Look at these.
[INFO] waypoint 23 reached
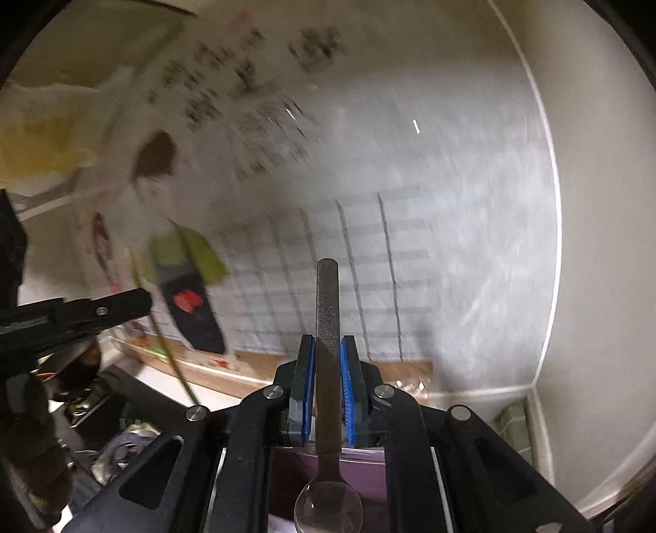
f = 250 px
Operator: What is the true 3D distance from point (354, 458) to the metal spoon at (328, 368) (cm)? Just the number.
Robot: 13.4
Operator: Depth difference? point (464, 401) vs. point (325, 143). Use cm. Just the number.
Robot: 4.4
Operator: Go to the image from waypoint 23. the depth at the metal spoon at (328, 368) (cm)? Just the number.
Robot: 12.6
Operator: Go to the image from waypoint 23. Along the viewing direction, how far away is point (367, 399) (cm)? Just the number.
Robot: 7.9
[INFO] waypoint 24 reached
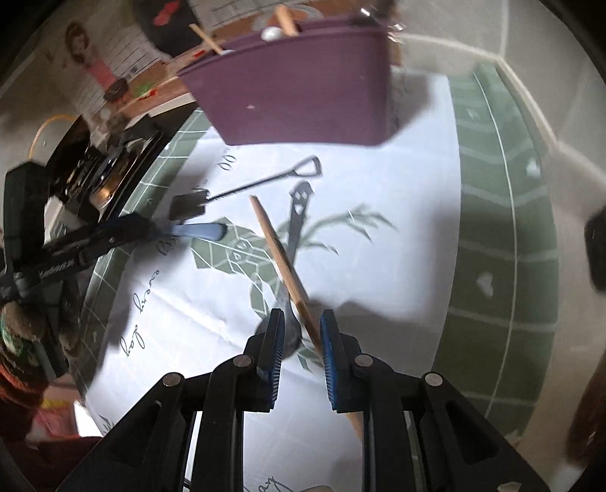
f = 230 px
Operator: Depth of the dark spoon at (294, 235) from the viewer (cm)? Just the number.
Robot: 16.7
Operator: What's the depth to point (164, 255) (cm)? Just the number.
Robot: 19.9
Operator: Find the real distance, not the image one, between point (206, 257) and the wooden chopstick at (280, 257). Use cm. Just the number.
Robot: 6.7
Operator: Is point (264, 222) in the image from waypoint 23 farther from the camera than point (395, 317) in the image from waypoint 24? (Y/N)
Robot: Y
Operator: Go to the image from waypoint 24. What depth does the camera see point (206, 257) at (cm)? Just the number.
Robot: 18.2
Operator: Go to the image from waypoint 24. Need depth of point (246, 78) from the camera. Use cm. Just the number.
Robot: 14.2
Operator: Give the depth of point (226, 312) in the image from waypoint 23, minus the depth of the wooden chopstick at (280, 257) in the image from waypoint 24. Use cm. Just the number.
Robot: 20.3
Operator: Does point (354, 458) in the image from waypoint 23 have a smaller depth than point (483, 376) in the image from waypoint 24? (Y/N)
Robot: N
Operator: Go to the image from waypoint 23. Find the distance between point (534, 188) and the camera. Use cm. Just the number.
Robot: 16.4
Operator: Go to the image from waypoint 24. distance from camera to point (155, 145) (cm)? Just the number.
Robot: 30.3
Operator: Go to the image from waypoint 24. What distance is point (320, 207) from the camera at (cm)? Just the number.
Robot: 17.0
